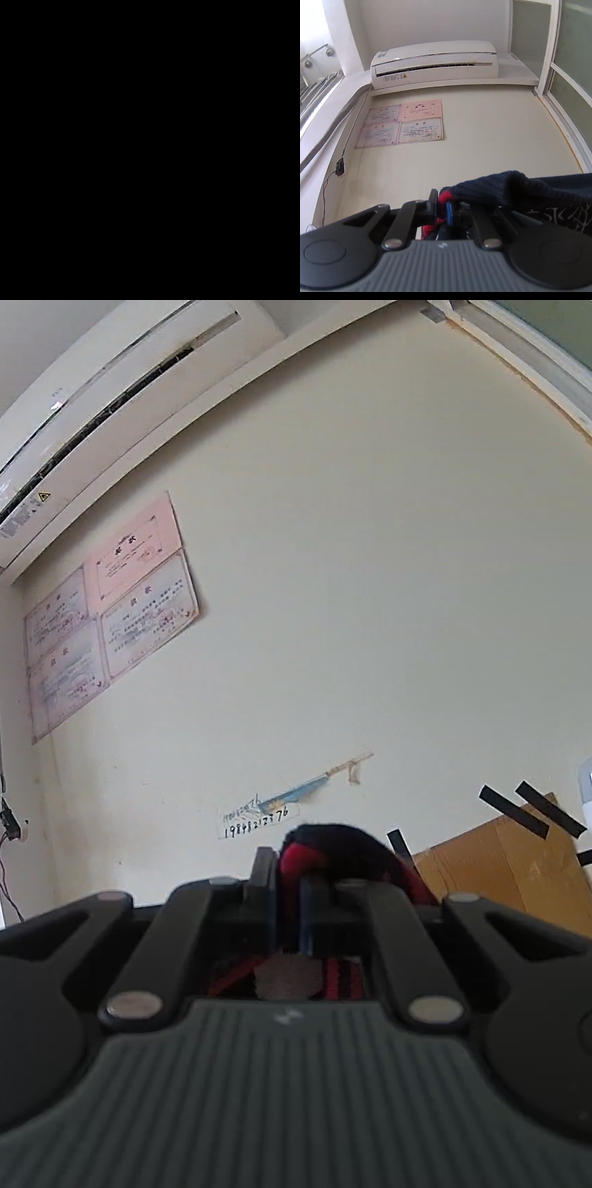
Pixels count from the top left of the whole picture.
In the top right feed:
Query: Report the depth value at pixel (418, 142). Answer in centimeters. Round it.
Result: 95 cm
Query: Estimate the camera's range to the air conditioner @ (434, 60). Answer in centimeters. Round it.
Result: 119 cm
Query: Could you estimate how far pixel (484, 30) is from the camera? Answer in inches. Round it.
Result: 65 in
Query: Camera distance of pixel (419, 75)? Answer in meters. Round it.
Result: 1.28 m
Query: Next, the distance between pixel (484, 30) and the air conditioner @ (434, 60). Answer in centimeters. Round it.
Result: 103 cm
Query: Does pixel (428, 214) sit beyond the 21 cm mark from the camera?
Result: no
